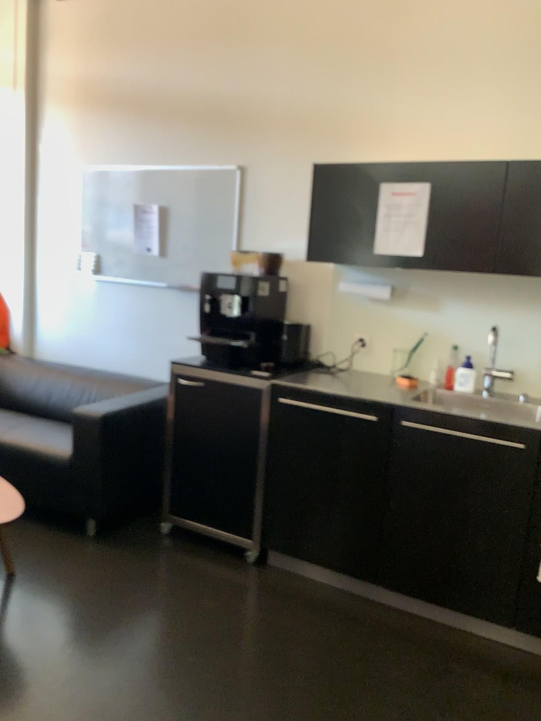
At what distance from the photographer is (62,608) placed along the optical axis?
94.6 inches

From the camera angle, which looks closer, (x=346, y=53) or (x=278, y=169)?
(x=346, y=53)

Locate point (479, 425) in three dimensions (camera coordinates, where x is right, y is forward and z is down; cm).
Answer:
(78, 229, 25)

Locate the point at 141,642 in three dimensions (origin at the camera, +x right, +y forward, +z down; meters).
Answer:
(-0.48, 2.23, 1.04)

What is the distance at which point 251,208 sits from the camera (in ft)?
11.0

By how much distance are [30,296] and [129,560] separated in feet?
7.25

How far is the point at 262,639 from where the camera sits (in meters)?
2.30

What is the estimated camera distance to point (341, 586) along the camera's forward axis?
269 cm

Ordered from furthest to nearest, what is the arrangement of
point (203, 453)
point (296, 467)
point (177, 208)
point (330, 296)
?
point (177, 208)
point (330, 296)
point (203, 453)
point (296, 467)

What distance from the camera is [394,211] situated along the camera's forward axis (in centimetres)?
261

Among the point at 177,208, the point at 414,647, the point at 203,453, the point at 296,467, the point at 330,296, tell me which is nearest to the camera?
the point at 414,647

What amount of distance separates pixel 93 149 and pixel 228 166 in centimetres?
103

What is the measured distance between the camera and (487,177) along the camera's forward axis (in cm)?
243

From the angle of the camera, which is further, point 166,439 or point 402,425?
point 166,439

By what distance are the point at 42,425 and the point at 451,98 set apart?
2.63 meters

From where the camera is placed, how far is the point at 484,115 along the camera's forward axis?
2721mm

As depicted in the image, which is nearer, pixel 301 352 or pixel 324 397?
pixel 324 397

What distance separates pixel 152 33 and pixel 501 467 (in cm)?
305

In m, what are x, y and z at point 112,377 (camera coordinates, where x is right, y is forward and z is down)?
(-1.03, 3.95, 0.12)

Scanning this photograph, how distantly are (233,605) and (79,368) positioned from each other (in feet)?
7.21

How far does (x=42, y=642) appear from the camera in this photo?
220 cm

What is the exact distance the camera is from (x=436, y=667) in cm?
223

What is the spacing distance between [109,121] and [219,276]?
1417 millimetres
